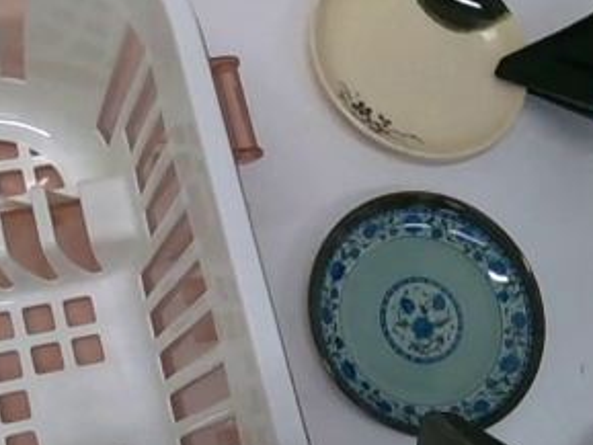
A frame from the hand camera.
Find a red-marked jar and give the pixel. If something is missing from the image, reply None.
None
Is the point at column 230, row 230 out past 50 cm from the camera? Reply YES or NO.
NO
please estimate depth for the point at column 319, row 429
45.3 cm
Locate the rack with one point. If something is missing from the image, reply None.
column 249, row 366
